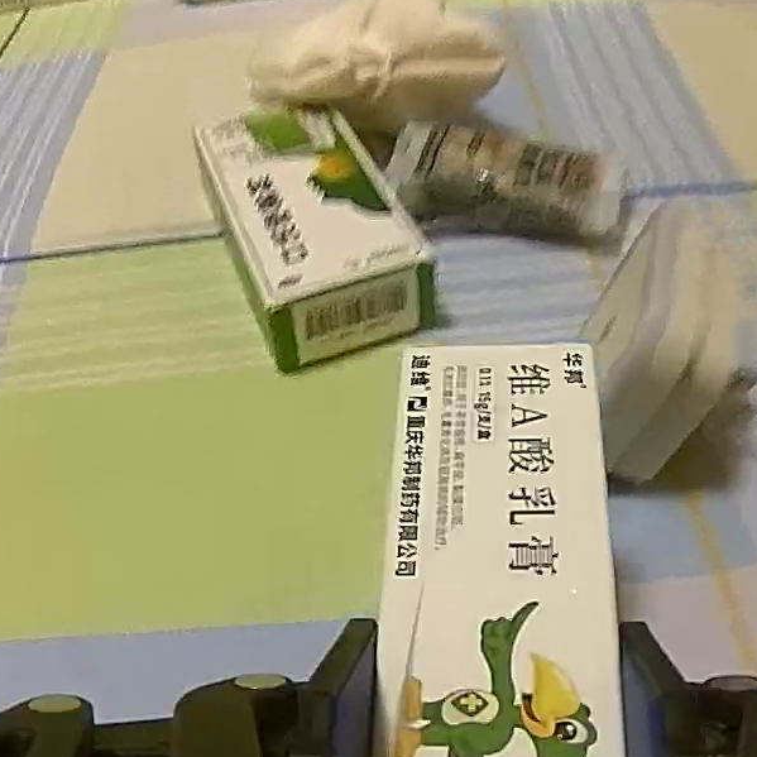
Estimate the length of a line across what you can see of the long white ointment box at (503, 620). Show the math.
Real span ≈ 3.7 cm
Edges: (378, 622), (618, 619)
Span in pixels = √((618 - 378)² + (622 - 619)²) = 240 px
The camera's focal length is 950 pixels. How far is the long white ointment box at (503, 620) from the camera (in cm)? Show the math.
Depth = focal length · real span / span in pixels = 950 · 3.7 / 240 = 14.6 cm
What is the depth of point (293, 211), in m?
0.303
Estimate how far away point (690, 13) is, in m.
0.478
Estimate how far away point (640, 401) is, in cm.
23.3
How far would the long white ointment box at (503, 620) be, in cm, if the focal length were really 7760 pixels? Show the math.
Depth = focal length · real span / span in pixels = 7760 · 3.7 / 240 = 119.6 cm
